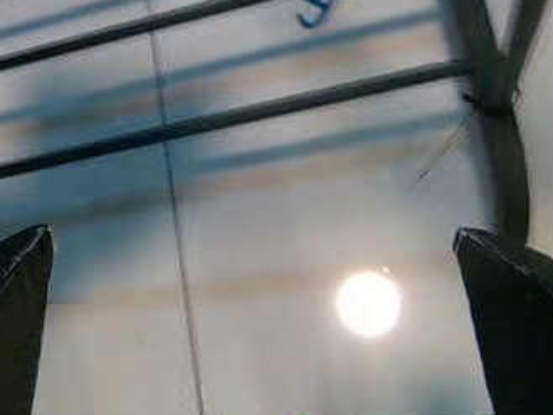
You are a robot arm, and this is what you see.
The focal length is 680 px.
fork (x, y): No fork visible
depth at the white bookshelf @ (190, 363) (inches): No white bookshelf in view
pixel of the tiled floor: (303, 204)
